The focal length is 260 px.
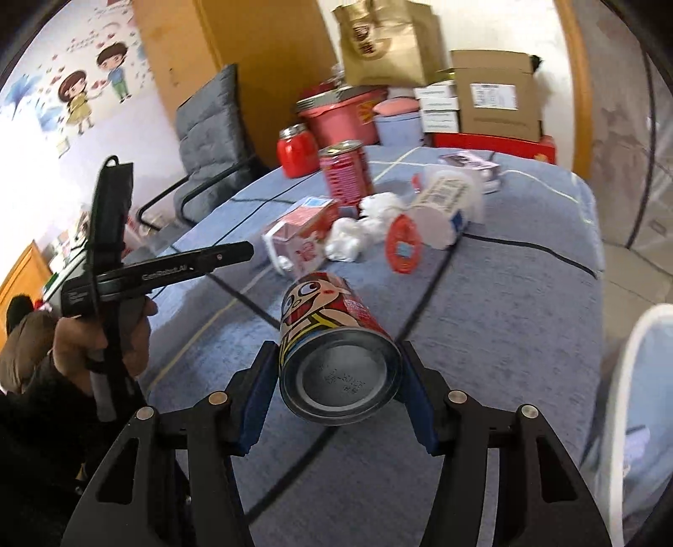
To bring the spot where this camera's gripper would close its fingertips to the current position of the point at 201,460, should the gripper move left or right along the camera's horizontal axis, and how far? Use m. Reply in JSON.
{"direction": "left", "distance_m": 0.035}

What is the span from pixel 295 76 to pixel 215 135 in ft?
1.47

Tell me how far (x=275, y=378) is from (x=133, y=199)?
5.025 feet

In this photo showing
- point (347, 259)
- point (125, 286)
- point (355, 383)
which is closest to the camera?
point (355, 383)

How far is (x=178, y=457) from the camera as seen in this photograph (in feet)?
0.42

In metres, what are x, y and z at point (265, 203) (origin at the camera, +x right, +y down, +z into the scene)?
(-0.115, -0.135, 0.411)

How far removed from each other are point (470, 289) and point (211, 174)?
746mm

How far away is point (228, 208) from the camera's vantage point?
1.521 feet

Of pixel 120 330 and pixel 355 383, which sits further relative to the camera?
pixel 120 330

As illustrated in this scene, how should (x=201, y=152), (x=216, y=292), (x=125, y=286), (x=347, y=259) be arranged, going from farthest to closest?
(x=201, y=152)
(x=216, y=292)
(x=347, y=259)
(x=125, y=286)

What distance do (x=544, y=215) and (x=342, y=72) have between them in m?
0.99

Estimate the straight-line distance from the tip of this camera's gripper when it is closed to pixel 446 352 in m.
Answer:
0.07

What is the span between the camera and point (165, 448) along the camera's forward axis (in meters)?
0.06

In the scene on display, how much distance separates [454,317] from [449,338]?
0.055ft

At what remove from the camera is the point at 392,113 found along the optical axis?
2.314 feet

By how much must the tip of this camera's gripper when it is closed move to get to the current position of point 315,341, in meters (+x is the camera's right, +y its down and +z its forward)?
(-0.008, -0.014, -0.030)

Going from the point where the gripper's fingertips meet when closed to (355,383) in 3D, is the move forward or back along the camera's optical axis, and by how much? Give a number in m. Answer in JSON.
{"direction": "back", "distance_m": 0.025}

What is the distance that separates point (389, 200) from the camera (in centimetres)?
22.4

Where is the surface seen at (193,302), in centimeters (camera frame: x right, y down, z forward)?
(-15.6, 2.2, 25.7)

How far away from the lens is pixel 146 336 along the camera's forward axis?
17.5 cm

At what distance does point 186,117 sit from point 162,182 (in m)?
0.74

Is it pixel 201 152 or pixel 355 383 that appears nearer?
pixel 355 383

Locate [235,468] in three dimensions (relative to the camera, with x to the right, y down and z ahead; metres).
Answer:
(-0.059, 0.112, 0.118)

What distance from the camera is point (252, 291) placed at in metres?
0.24

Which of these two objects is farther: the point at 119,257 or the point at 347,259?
the point at 347,259

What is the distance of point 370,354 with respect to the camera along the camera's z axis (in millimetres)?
103

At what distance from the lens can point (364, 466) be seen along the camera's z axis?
106 millimetres
